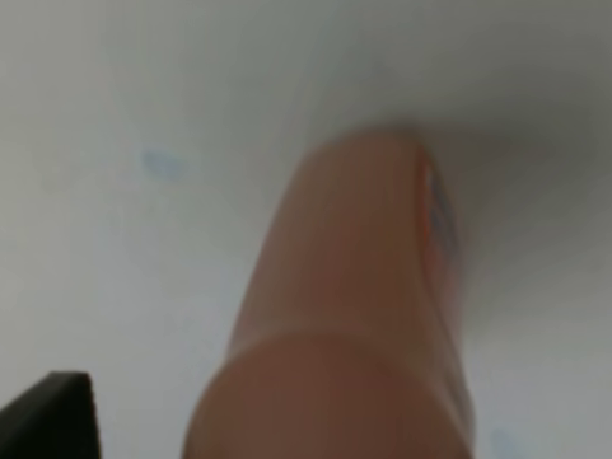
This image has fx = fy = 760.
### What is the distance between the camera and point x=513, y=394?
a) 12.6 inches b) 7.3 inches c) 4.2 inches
b) 7.3 inches

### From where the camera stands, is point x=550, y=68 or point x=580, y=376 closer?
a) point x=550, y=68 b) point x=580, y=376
a) point x=550, y=68

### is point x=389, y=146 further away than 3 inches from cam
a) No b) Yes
b) Yes

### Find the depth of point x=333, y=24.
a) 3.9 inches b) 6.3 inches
b) 6.3 inches

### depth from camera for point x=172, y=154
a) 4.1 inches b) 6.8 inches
b) 6.8 inches

